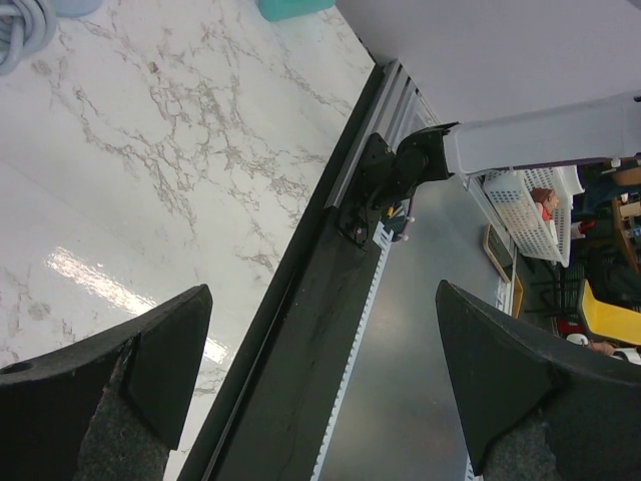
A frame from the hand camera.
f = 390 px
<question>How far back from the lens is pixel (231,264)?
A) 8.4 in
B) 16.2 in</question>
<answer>B) 16.2 in</answer>
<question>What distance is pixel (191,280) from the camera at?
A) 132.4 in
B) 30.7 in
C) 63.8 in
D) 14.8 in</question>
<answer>D) 14.8 in</answer>
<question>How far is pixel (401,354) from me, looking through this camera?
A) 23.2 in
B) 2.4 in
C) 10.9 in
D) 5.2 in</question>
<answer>A) 23.2 in</answer>
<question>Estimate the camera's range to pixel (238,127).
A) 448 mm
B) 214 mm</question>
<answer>A) 448 mm</answer>
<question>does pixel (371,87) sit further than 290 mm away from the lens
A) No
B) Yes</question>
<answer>B) Yes</answer>
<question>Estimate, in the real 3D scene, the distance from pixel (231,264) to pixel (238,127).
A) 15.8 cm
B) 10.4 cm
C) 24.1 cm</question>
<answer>A) 15.8 cm</answer>
